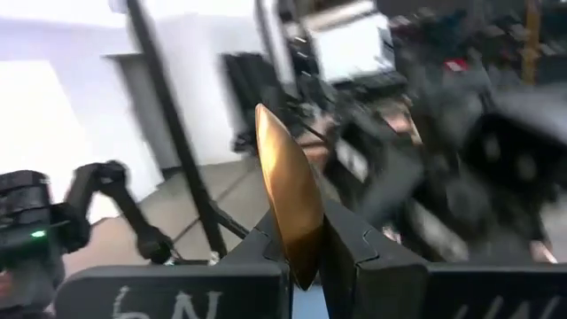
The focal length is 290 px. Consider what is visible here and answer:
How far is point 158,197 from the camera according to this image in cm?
441.6

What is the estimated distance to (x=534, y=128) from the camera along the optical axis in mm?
145

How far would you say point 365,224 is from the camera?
0.08m

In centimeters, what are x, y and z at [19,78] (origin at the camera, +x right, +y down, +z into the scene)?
(-259.3, -77.6, 282.5)

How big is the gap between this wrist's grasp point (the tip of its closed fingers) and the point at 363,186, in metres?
0.09

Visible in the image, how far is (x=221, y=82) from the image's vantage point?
176.38 inches

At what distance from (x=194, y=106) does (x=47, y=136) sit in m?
2.01

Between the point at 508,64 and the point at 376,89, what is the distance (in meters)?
1.87

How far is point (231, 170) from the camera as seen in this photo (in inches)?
182.15

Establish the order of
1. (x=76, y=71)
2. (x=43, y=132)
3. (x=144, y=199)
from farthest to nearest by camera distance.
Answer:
1. (x=144, y=199)
2. (x=76, y=71)
3. (x=43, y=132)

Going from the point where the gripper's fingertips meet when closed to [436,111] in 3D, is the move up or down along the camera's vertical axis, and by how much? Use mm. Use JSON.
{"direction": "up", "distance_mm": 54}

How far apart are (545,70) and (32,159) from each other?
572.9 cm

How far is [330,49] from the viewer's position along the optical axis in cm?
442.4

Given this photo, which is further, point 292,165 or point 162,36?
point 162,36

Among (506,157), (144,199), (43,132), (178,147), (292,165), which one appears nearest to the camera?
(292,165)

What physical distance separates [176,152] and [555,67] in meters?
4.49

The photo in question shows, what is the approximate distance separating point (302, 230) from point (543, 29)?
14.992 ft

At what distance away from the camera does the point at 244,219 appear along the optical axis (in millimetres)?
2962

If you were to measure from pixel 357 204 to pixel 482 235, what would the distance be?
70 millimetres

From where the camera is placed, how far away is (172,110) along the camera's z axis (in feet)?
2.22

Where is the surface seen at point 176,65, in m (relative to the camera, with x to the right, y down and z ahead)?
(-1.623, -1.418, 4.442)

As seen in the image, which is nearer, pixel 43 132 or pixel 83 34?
pixel 43 132

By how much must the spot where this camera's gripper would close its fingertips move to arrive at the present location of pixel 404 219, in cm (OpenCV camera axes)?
(6.6, 2.0, 6.9)

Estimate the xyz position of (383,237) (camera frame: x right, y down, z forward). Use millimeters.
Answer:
(25, 20, 71)

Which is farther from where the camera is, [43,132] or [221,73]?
[221,73]

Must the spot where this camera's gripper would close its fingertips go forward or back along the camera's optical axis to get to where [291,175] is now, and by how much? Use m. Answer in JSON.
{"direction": "back", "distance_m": 0.027}

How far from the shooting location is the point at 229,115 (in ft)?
15.09
